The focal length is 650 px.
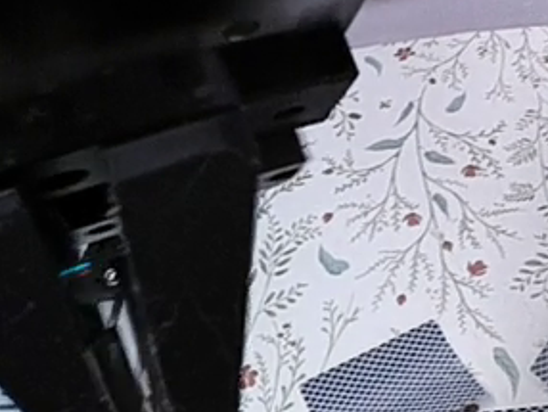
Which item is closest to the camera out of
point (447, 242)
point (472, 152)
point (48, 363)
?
point (48, 363)

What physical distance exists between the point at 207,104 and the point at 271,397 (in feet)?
0.956

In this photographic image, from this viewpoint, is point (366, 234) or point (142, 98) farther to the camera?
point (366, 234)

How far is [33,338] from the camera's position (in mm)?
82

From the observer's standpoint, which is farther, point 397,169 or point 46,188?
point 397,169

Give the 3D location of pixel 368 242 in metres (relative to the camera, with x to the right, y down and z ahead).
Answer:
(0.060, 0.022, 0.410)

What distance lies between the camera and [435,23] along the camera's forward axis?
23.84 inches

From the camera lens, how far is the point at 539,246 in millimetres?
371

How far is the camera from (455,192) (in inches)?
16.50

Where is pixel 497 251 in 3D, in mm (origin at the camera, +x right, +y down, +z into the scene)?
(134, 25, 377)

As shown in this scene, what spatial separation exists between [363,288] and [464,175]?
11.0 cm

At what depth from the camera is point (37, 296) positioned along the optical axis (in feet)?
0.268

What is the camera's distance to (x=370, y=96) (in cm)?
51.1

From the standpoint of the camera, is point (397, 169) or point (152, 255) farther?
point (397, 169)

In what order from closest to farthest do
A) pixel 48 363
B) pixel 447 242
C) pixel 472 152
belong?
1. pixel 48 363
2. pixel 447 242
3. pixel 472 152

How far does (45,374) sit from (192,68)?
0.152 feet

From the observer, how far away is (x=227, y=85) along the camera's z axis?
0.288ft

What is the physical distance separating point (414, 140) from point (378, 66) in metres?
0.102

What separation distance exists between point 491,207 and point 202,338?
1.134ft

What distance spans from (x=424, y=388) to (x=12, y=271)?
288mm

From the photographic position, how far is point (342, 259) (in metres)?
0.406

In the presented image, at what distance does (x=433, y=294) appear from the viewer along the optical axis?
369 mm

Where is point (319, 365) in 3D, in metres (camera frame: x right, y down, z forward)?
(0.026, 0.088, 0.357)
